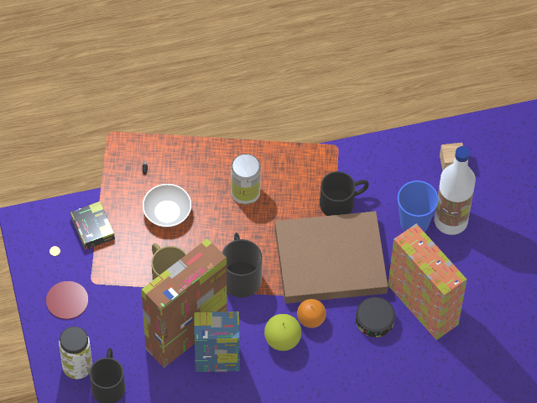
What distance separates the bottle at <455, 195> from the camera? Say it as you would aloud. five hundred twelve centimetres
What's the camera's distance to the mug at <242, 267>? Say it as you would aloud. five hundred twenty-three centimetres
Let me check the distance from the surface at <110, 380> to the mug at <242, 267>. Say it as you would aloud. forty centimetres
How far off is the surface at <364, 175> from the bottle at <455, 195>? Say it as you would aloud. thirty centimetres
